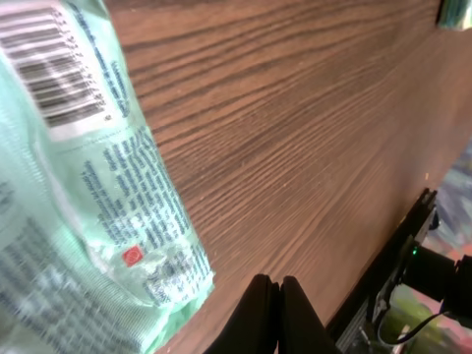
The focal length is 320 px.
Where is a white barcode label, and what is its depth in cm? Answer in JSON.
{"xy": [51, 62], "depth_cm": 7.0}
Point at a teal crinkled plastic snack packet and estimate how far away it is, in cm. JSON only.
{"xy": [85, 273], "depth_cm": 9.0}
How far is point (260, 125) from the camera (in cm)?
16.3
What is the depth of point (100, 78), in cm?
7.7
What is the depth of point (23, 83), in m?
0.067
